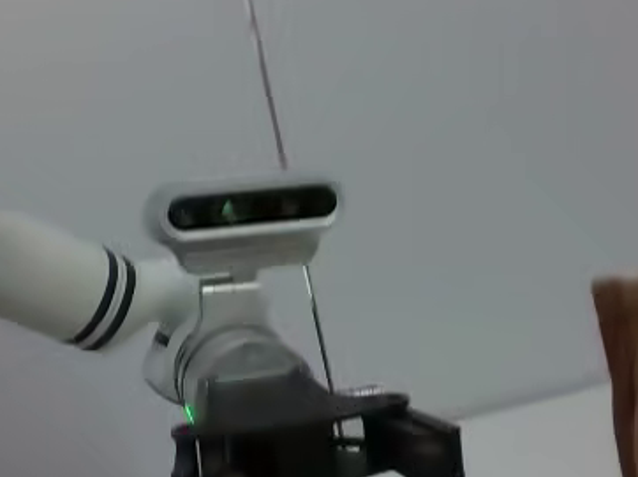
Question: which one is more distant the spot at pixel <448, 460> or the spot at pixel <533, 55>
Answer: the spot at pixel <533, 55>

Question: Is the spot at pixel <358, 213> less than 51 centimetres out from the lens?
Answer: nope

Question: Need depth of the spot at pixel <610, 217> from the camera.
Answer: 100.2 centimetres

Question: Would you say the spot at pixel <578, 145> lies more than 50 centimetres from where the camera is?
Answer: yep

